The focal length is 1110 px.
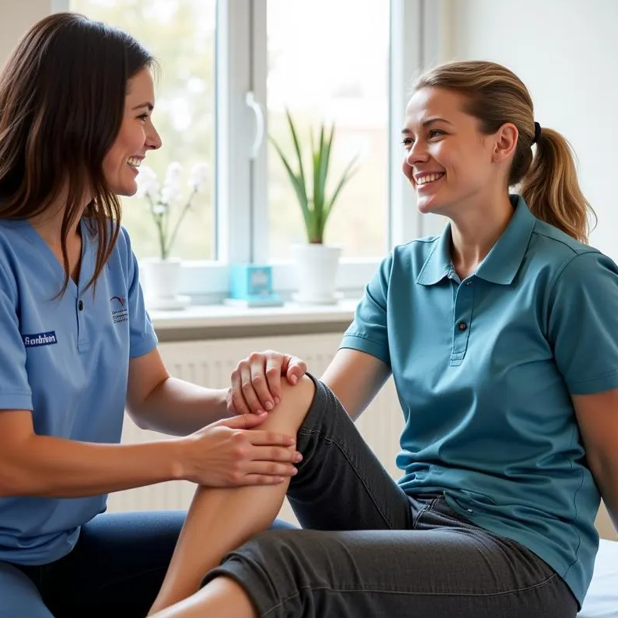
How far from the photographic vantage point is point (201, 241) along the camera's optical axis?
130 inches

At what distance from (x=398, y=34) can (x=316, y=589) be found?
8.17 feet

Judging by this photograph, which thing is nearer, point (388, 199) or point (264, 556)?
point (264, 556)

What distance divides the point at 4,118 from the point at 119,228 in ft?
0.84

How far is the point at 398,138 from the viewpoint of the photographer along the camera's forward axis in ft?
11.7

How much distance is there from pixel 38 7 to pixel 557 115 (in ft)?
4.80

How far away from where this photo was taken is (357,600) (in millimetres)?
1445

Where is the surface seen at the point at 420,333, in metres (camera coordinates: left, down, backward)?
(-0.18, 0.04, -1.84)

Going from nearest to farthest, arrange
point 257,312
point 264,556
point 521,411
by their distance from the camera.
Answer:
point 264,556 < point 521,411 < point 257,312

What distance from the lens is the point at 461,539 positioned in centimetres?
157

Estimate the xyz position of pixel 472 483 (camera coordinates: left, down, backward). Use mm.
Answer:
(-246, 263, -1672)

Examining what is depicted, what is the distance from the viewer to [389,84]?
359 centimetres

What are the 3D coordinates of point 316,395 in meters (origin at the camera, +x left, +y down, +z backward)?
(-0.01, 0.13, -1.65)

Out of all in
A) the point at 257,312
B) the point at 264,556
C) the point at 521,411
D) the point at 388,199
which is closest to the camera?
the point at 264,556

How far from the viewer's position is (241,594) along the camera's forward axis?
135cm

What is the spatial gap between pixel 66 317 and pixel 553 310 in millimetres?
708

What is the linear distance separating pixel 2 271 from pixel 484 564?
2.53 ft

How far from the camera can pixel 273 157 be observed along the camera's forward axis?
337cm

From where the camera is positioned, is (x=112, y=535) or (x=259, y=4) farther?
(x=259, y=4)

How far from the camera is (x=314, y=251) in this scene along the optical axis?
3.28 meters

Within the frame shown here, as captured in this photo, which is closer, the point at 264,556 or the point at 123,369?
the point at 264,556

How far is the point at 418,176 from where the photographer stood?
1854mm

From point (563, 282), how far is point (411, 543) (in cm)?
44
